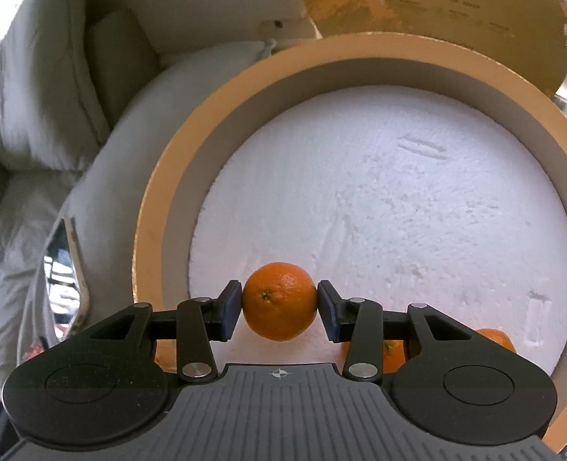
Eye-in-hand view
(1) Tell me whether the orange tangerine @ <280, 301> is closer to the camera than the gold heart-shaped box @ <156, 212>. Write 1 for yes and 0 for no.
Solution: 1
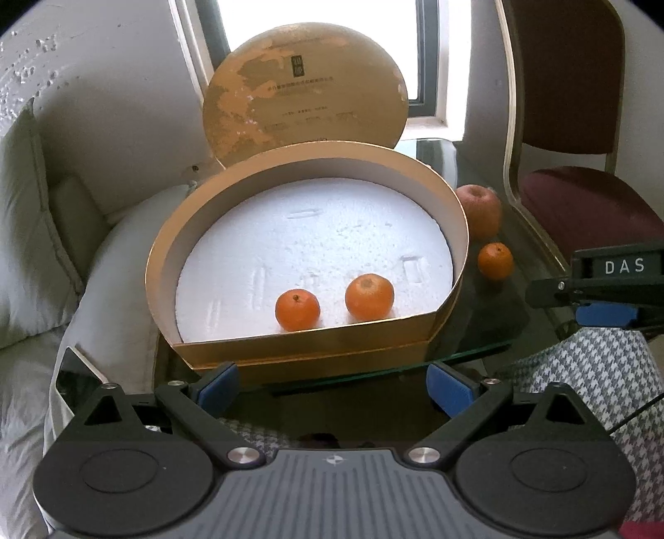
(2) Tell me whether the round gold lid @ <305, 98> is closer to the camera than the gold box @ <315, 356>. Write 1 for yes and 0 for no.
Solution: 0
